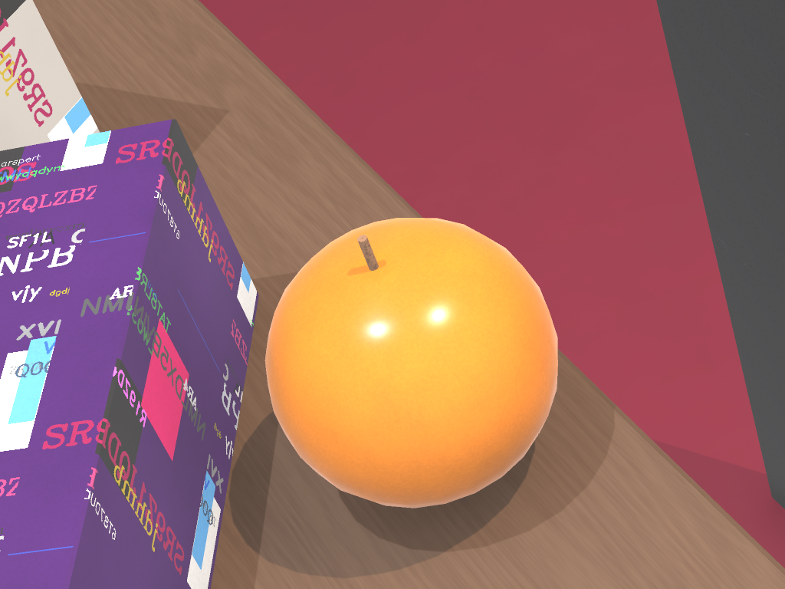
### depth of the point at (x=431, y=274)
47.3 cm

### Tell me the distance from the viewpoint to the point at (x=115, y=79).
69.7 cm

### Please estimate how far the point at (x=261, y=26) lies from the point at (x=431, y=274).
156.5 cm

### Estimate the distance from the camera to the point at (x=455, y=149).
177.3 cm

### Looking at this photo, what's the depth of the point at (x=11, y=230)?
52.5 cm

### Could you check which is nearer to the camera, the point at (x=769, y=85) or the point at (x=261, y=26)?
the point at (x=769, y=85)

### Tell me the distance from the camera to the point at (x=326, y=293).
47.8 cm

